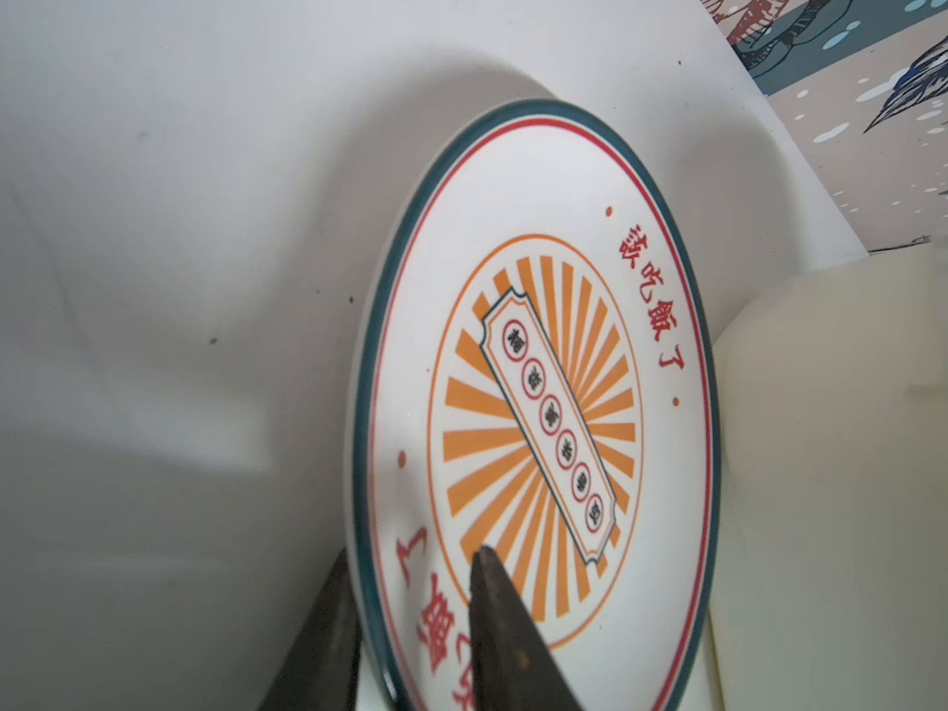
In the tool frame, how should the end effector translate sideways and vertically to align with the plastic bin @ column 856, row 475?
0.149m to the right; 0.028m down

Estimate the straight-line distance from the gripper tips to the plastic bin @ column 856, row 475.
0.160m

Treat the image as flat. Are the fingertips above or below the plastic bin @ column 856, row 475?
below

